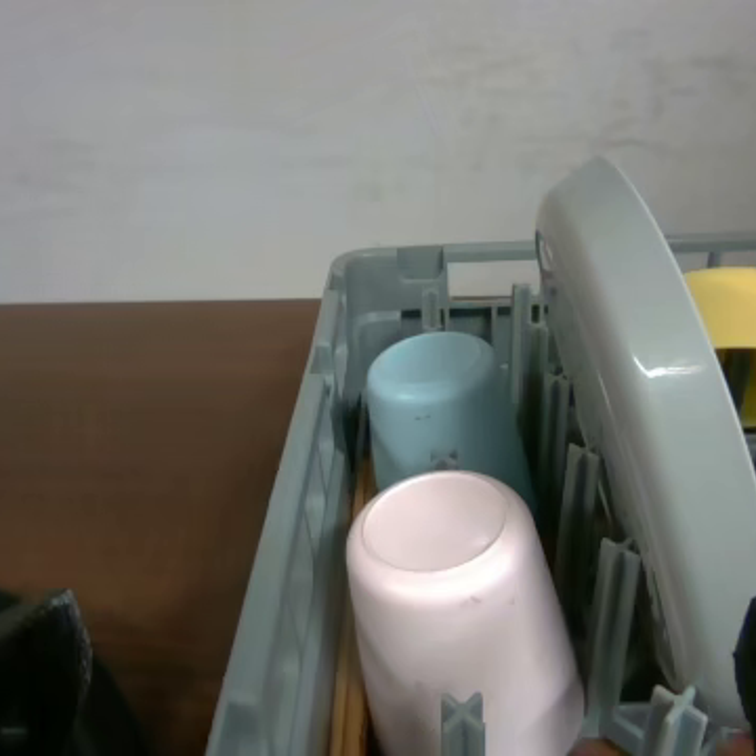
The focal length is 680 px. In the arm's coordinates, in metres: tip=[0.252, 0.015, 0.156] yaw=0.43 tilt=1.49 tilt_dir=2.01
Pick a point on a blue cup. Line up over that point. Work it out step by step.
Blue cup: at (446, 400)
Spot straight below the gripper: below the picture
Error right in the picture: about 0.011 m
Error up in the picture: about 0.170 m
Picture right, in the arm's axes = (cos(yaw), sin(yaw)) = (cos(0.43), sin(0.43)) = (0.909, 0.417)
Picture up, in the arm's axes = (-sin(yaw), cos(yaw)) = (-0.417, 0.909)
Move = error right * picture right + error up * picture up = 0.011 * (0.909, 0.417) + 0.170 * (-0.417, 0.909) = (-0.061, 0.159) m
Goal = tip + move = (0.252, 0.015) + (-0.061, 0.159) = (0.191, 0.174) m
Length of the move = sqrt((-0.061)^2 + 0.159^2) = 0.170 m
Lined up before the move (within 0.02 m)? 0.170 >= 0.02, so no
